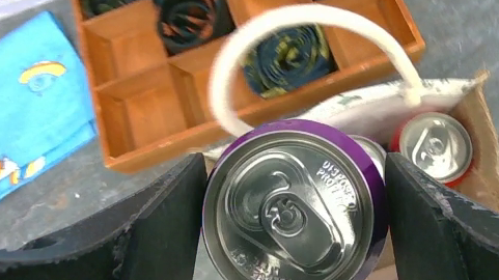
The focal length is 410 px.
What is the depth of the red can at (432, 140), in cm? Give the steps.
Real size ~ 5.5 cm
Opposite edges: (407, 124), (469, 165)
Size in the image = sqrt((469 - 407)**2 + (165 - 124)**2) = 74 px
Distance = focal length * real size / size in the image = 410 * 5.5 / 74 = 30.5 cm
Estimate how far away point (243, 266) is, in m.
0.127
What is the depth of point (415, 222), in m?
0.107
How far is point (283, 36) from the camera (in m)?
0.431
